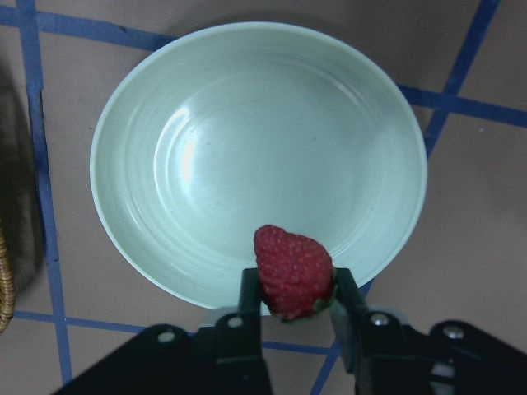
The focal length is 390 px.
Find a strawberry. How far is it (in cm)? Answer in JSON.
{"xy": [292, 267], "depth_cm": 14.9}
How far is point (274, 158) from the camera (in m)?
0.24
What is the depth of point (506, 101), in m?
0.23
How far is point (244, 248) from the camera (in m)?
0.27
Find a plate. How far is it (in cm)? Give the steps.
Position in the image: (148, 107)
Endpoints: (90, 186), (421, 135)
Apparent size = √((421 - 90)² + (186 - 135)²) = 335 px
Actual size ≈ 18.7 cm
Distance from the camera = focal length × actual size / apparent size = 390 × 18.7 / 335 = 21.8 cm
